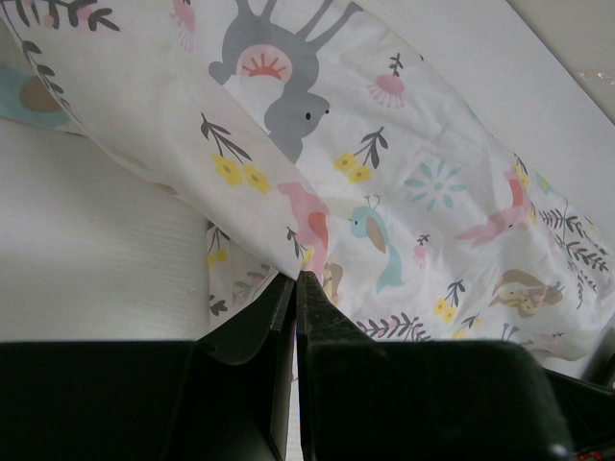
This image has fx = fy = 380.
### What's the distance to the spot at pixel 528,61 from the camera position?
around 33.9 cm

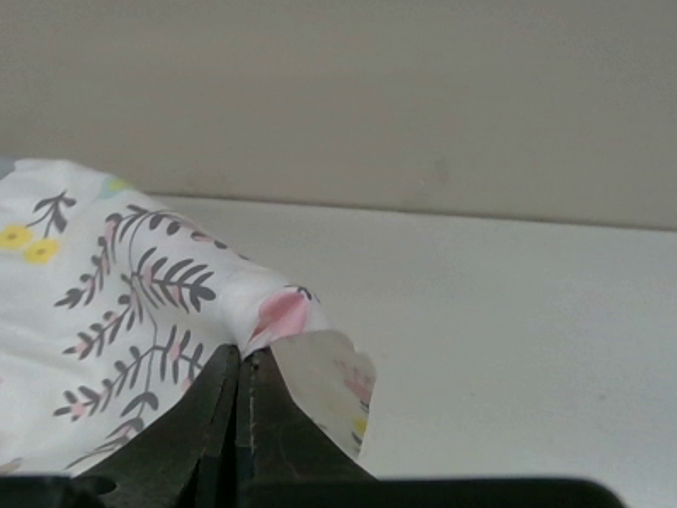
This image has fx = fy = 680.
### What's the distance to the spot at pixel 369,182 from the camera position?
around 58.8 cm

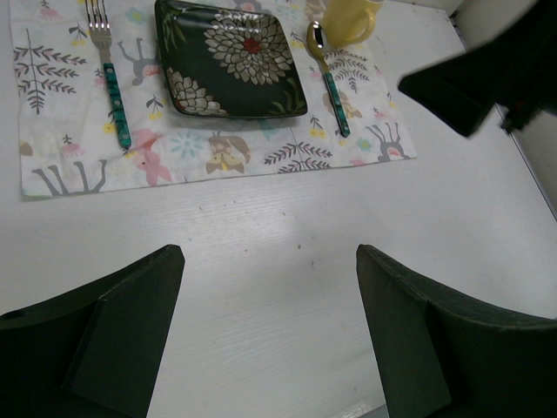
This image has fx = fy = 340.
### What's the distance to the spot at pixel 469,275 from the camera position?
around 52.6 cm

